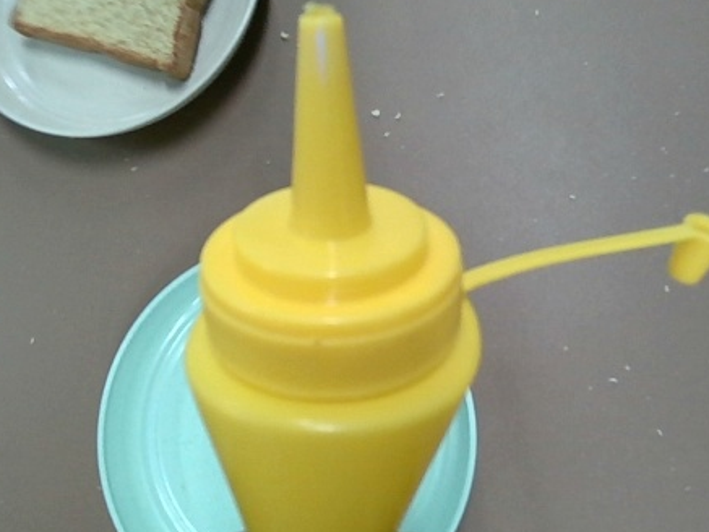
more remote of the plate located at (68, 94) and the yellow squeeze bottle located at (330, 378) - the plate
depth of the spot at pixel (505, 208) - 342 mm
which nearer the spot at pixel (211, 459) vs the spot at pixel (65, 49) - the spot at pixel (211, 459)
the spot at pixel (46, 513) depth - 367 mm
